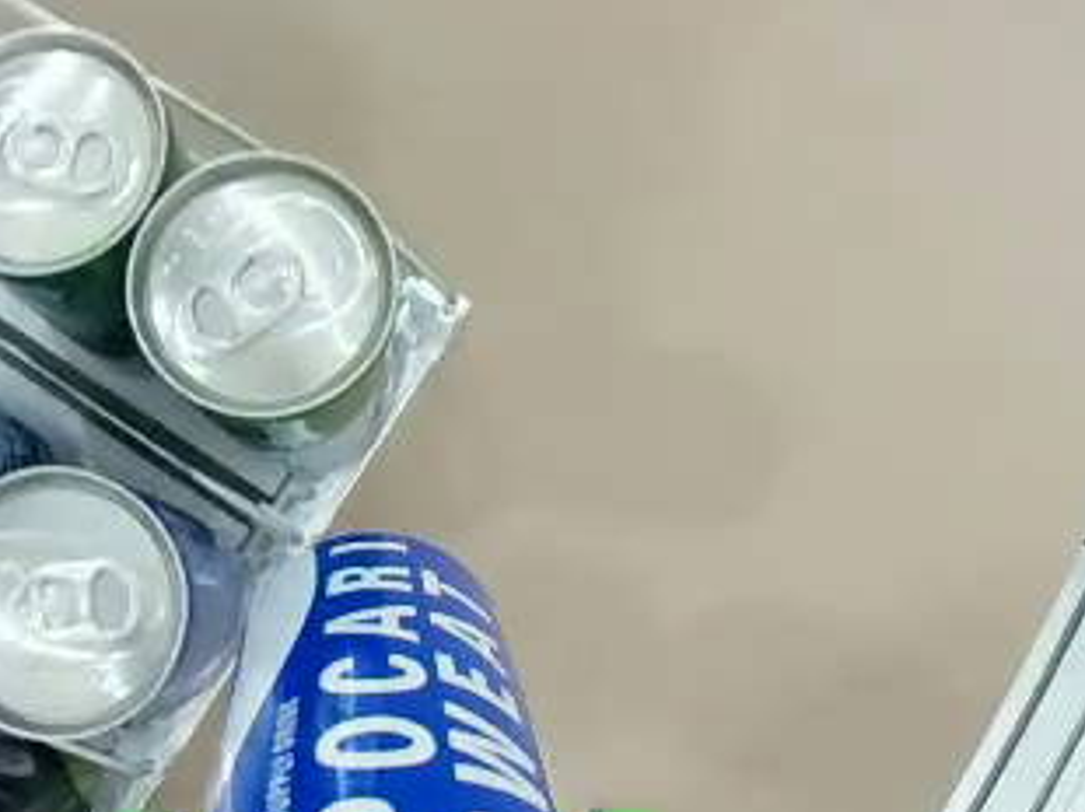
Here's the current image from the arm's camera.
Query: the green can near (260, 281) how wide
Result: approximately 5.2 cm
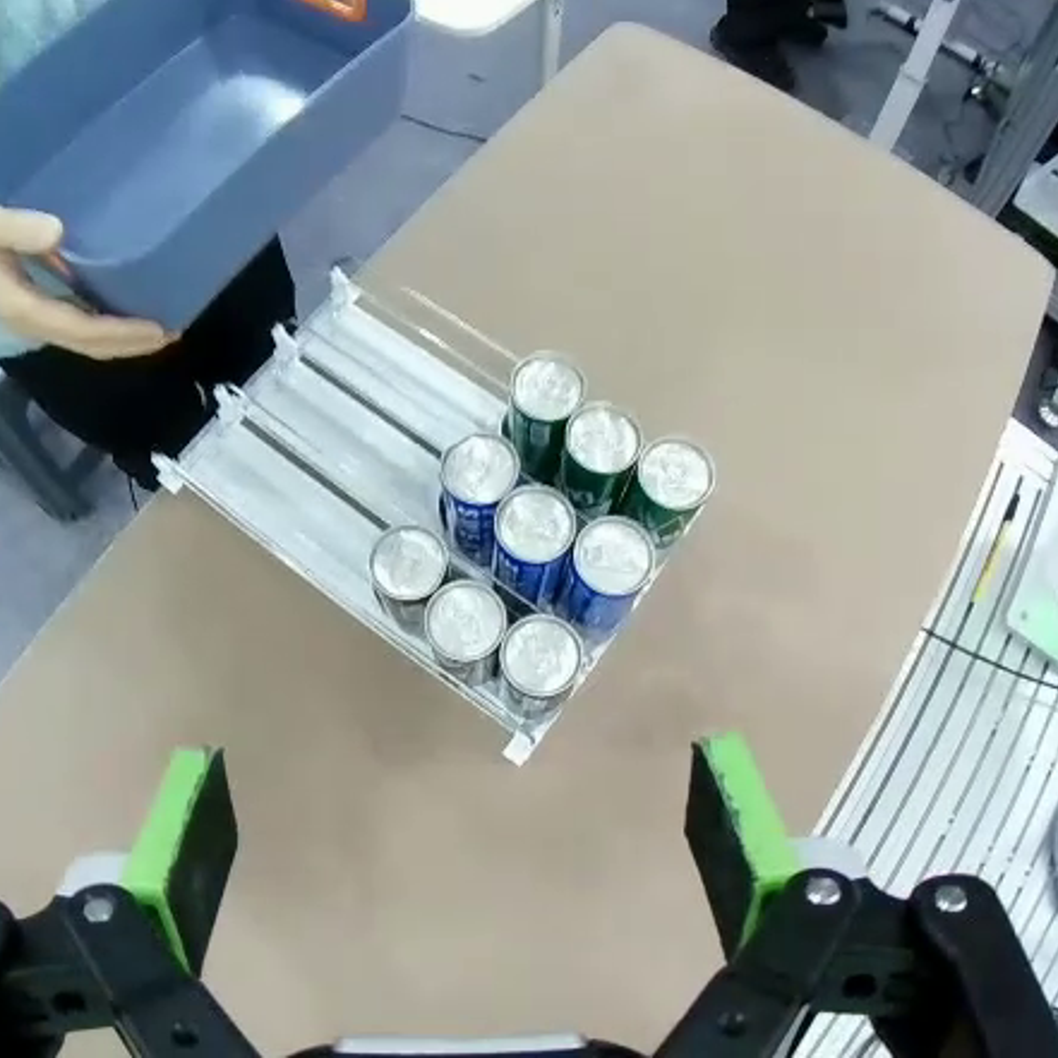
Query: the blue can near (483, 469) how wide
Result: approximately 3.9 cm
